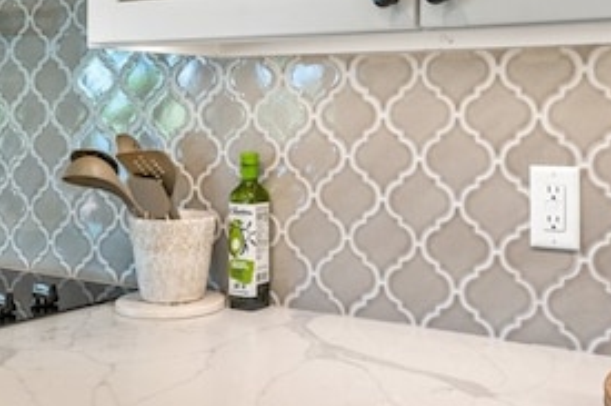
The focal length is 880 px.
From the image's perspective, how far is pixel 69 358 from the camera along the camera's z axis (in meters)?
1.30

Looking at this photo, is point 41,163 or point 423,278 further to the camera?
point 41,163

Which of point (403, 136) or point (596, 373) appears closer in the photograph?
point (596, 373)

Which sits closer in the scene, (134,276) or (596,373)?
(596,373)

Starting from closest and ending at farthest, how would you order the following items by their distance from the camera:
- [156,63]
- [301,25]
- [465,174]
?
1. [301,25]
2. [465,174]
3. [156,63]

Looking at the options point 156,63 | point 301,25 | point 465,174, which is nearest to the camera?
point 301,25

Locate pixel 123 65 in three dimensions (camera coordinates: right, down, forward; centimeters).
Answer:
(-37, -28, 179)

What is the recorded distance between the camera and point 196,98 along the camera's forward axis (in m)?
1.69

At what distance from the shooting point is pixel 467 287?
4.58 feet

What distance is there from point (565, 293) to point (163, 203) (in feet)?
2.28

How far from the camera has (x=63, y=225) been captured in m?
1.90

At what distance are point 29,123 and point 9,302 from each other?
520 mm

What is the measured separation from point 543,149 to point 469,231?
0.18 metres

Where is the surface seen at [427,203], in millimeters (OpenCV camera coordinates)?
(198, -1, 1425)

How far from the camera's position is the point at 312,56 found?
154 centimetres

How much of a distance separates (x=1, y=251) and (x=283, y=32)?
111cm

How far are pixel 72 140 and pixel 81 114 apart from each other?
62 millimetres

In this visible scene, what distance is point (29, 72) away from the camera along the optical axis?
6.38 feet

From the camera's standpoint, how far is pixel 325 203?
1.54 meters

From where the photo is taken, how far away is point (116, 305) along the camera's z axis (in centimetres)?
160

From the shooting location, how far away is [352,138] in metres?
1.50

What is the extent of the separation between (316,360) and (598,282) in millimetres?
423

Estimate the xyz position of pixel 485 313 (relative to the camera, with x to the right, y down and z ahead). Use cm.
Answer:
(28, 17, 138)
